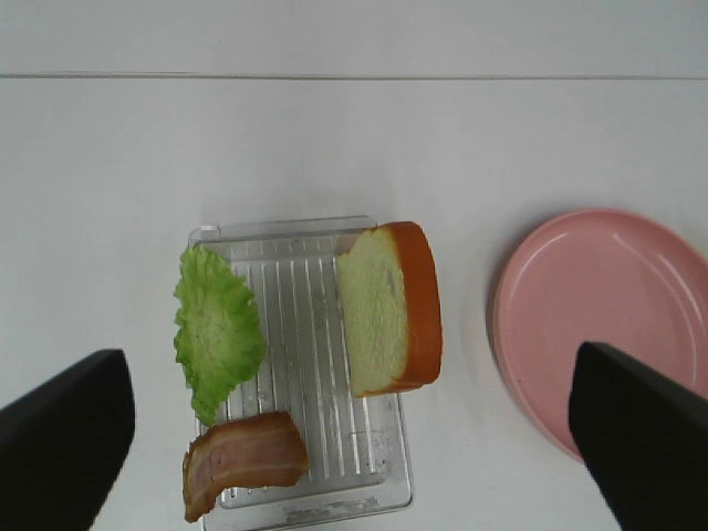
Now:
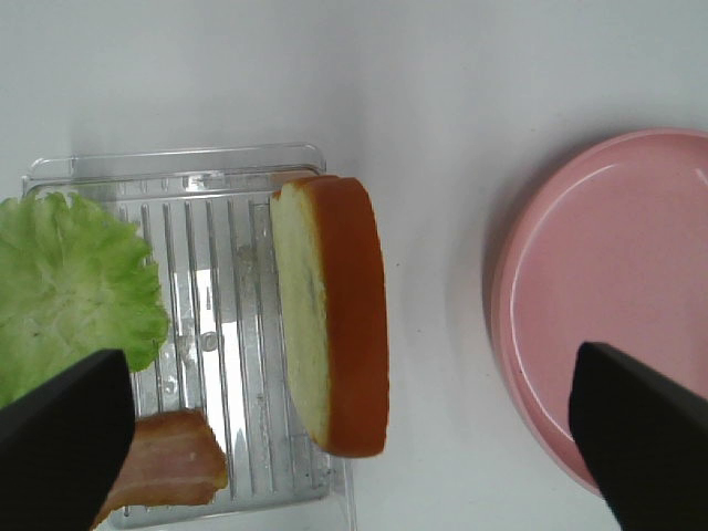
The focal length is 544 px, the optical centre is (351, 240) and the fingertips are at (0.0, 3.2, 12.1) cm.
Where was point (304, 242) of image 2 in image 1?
[383, 256]
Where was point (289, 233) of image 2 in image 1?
[365, 262]
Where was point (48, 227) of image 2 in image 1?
[202, 270]
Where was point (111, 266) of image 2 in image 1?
[230, 303]
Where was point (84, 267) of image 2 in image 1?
[216, 302]
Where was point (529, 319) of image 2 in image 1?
[521, 341]
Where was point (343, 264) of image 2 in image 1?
[412, 258]
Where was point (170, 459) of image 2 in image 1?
[266, 449]
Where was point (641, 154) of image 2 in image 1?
[582, 225]
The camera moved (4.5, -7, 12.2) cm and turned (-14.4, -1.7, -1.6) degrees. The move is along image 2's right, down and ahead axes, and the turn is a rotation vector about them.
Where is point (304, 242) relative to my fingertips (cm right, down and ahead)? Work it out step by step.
Same point in image 1: (383, 256)
Lens distortion: small
With the camera's turn undone = (383, 256) rotated by (14.4, 1.7, 1.6) degrees = (402, 118)
Shift in y = 118 - 242 = -124 px
Pixels from centre = 118 - 240 = -122 px
Depth = (focal length × move down - pixels from centre × move ahead) / shift = (544 × (-7) - (-122) × 12.2) / (-124) = (-3808 - (-1488.4)) / (-124) = -2319.6 / (-124) = 18.7 cm
Right of the camera = (x - centre x) × depth / focal length = (304 - 351) × 18.7 / 544 = -1.6 cm
Down from the camera = (y - centre y) × depth / focal length = (242 - 240) × 18.7 / 544 = 0.1 cm
From the fingertips = (right, down, depth) - fingertips = (-1.6, 0.1, 18.7) - (0.0, 3.2, 12.1) = (-1.6, -3.1, 6.6) cm
Is that point where the fingertips would close? no
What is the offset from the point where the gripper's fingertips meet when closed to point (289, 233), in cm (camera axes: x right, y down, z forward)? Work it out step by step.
Same point in image 1: (365, 262)
Lens distortion: small
With the camera's turn undone = (365, 262) rotated by (14.4, 1.7, 1.6) degrees = (383, 124)
Shift in y = 124 - 233 = -109 px
Pixels from centre = 124 - 240 = -116 px
Depth = (focal length × move down - pixels from centre × move ahead) / shift = (544 × (-7) - (-116) × 12.2) / (-109) = (-3808 - (-1415.2)) / (-109) = -2392.8 / (-109) = 22.0 cm
Right of the camera = (x - centre x) × depth / focal length = (289 - 351) × 22.0 / 544 = -2.5 cm
Down from the camera = (y - centre y) × depth / focal length = (233 - 240) × 22.0 / 544 = -0.3 cm
From the fingertips = (right, down, depth) - fingertips = (-2.5, -0.3, 22.0) - (0.0, 3.2, 12.1) = (-2.5, -3.5, 9.9) cm
Is that point where the fingertips would close? no
